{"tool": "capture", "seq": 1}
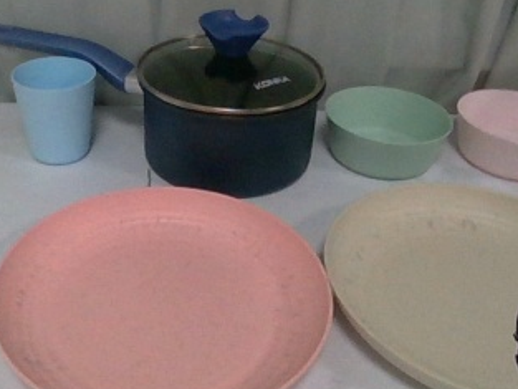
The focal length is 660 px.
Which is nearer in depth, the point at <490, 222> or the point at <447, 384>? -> the point at <447, 384>
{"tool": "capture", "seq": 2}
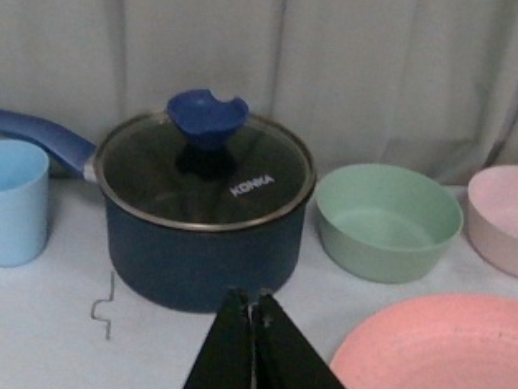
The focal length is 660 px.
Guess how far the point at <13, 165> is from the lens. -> 53.4 cm
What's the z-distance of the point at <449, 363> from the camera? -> 47.8 cm
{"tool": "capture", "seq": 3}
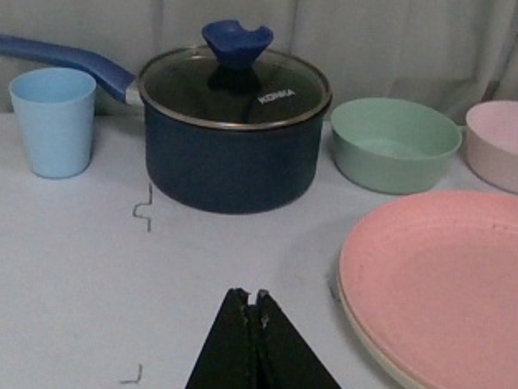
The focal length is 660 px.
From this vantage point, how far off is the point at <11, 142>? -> 65.1 cm
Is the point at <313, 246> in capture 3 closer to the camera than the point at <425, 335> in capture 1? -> no
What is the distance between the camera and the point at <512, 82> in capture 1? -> 73.4 cm
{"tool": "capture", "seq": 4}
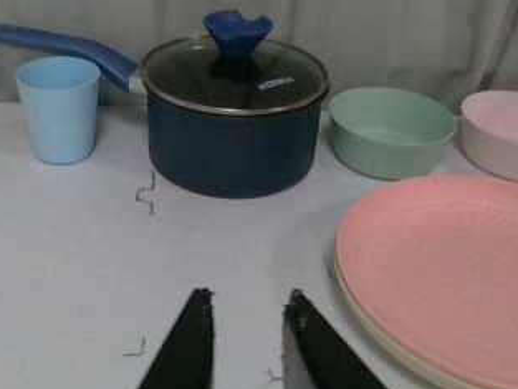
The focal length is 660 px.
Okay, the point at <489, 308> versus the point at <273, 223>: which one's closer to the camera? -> the point at <489, 308>
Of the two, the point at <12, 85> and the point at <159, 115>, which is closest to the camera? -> the point at <159, 115>
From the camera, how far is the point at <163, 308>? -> 46.6 cm
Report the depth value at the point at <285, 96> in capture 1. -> 55.6 cm
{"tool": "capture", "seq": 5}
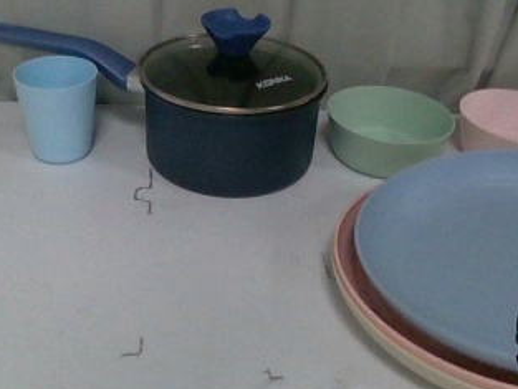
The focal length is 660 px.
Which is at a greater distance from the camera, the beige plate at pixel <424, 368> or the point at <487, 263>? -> the point at <487, 263>
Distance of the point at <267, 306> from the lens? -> 47.6 cm
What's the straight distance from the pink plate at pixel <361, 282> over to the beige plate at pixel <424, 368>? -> 8.1 cm
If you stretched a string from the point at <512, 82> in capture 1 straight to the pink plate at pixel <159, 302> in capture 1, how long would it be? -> 47.1 cm
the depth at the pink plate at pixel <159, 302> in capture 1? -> 47.2 cm
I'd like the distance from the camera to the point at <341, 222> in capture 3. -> 57.9 cm
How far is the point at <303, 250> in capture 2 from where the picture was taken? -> 58.3 cm
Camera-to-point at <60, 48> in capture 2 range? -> 52.7 cm
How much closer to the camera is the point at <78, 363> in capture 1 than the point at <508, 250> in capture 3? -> 13.2 cm
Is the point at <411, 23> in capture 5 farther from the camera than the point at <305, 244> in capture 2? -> yes
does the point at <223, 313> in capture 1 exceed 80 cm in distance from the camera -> no
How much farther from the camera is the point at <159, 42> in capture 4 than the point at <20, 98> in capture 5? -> 9.0 cm
